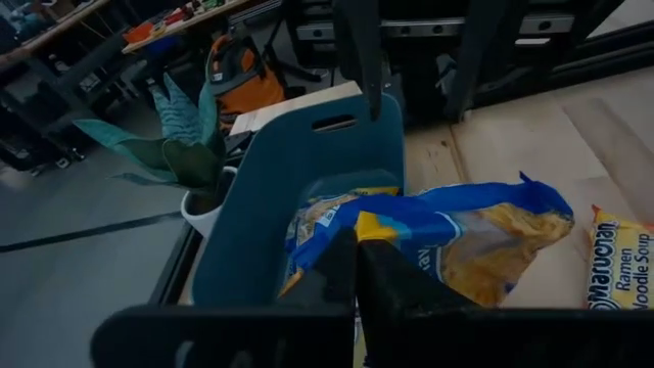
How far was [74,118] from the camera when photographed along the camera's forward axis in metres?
3.060

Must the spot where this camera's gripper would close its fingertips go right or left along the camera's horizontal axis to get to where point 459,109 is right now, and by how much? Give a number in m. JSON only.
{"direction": "right", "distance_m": 0.060}

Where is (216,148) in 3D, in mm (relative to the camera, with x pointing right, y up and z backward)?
(-135, 46, -393)

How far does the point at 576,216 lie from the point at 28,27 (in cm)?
440.9

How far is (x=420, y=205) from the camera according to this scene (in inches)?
5.02

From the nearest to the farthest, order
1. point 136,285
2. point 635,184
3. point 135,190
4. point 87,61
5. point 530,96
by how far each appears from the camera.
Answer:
point 635,184
point 530,96
point 136,285
point 135,190
point 87,61

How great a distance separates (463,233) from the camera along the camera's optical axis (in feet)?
0.381

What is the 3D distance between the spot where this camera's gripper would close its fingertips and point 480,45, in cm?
12.8

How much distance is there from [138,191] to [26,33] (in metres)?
2.026

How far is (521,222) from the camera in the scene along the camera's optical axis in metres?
0.122

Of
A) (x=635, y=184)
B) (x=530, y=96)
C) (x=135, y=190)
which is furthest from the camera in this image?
(x=135, y=190)

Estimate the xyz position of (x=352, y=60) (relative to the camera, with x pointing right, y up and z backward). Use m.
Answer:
(0.015, 0.083, -0.218)

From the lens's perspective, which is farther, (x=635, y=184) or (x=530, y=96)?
(x=530, y=96)

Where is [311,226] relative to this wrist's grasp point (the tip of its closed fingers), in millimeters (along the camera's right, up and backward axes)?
(-29, -22, -235)

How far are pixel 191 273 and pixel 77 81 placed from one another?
3374 mm

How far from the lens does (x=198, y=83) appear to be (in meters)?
2.598

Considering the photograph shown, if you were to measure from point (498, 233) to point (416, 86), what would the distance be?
400mm

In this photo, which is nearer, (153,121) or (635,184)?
(635,184)

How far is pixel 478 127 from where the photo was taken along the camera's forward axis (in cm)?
45.8

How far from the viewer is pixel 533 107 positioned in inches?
17.59

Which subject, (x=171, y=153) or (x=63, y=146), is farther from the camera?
(x=63, y=146)

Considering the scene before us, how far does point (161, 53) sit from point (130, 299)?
6.622ft

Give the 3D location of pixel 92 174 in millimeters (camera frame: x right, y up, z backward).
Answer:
(-2127, 116, -2943)

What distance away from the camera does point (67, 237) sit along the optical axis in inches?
93.13

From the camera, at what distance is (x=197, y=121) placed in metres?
0.411

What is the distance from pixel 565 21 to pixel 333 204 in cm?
24.8

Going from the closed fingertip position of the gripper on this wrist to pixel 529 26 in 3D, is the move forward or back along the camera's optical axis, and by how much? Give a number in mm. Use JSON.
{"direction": "forward", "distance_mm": 87}
